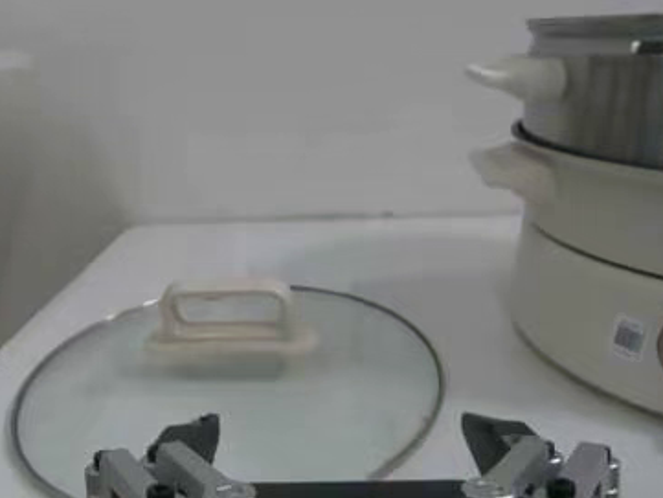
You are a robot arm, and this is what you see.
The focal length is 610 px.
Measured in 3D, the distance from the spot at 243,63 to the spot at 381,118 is 17 centimetres.
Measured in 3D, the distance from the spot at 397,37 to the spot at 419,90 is 6 centimetres.
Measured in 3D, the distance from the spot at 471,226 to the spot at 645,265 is 37 centimetres.
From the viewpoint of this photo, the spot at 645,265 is 33 centimetres away.
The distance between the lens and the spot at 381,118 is 71 centimetres.
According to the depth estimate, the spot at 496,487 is 16 centimetres from the camera.
